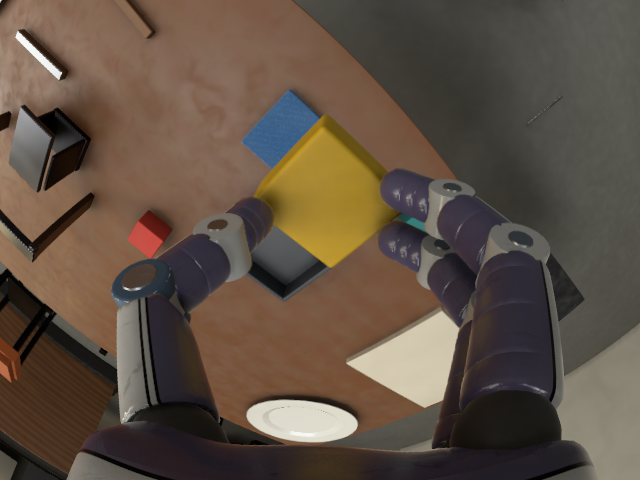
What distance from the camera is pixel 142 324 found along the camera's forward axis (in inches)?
2.57

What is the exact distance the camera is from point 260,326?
0.508m

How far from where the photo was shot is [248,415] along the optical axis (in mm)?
692

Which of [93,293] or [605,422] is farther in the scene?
[605,422]

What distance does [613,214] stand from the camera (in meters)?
1.146

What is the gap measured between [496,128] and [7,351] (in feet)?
7.877

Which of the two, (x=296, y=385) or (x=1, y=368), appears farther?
(x=1, y=368)

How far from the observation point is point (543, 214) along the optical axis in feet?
3.906

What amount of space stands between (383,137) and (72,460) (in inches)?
113.02

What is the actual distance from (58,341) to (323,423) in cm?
251.3

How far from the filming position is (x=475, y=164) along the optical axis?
1.099 m

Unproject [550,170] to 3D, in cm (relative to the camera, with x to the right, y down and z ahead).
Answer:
(97.9, -29.5, 107.3)

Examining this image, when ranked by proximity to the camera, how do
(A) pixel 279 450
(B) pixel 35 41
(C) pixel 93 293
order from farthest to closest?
1. (C) pixel 93 293
2. (B) pixel 35 41
3. (A) pixel 279 450

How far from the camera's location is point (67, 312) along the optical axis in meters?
0.554

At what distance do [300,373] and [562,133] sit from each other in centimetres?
130.7

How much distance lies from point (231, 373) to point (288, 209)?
58.0cm

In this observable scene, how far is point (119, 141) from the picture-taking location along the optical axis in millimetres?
336

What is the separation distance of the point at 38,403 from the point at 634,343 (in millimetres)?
4810

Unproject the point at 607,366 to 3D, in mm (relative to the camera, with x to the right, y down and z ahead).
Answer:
(2396, 1054, 1705)

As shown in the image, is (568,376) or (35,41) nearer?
(35,41)

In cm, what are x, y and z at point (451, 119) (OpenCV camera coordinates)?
(47.2, -43.3, 101.3)

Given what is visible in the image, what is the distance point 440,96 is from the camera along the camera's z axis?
97.0 centimetres

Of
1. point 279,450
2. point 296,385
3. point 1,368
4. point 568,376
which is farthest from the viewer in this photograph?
point 568,376
